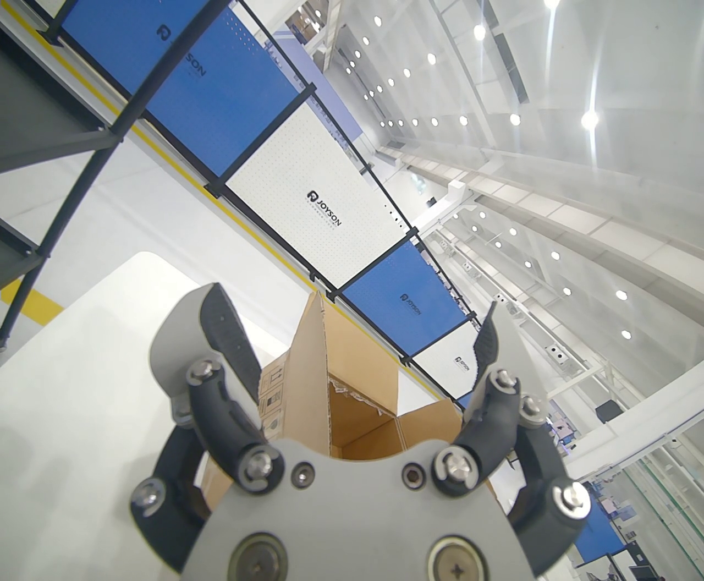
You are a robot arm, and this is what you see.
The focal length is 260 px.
- For this image, determine the depth of the spot at (564, 179). Use m. Digits only.
= 5.18
- I'd like to know the distance between the spot at (511, 103) and the spot at (639, 233). Use m. Digits only.
= 3.47
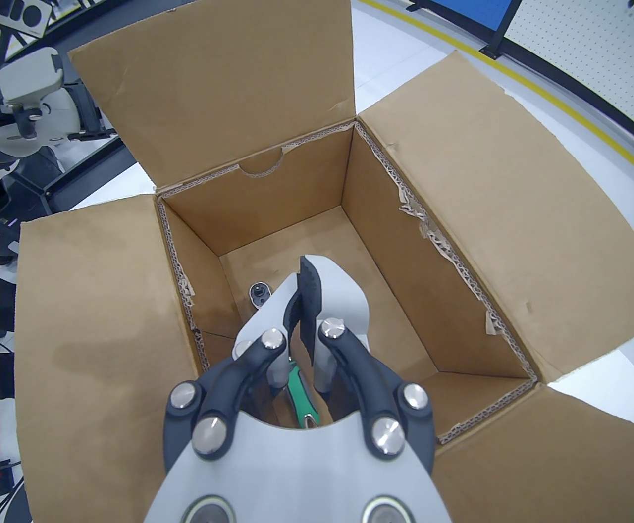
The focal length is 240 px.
- For this image, determine the depth of the spot at (209, 136). Use m. Digits only.
= 0.22
- I'd like to know the distance between the spot at (241, 173) and the spot at (507, 70). Use m. Digits only.
= 2.35
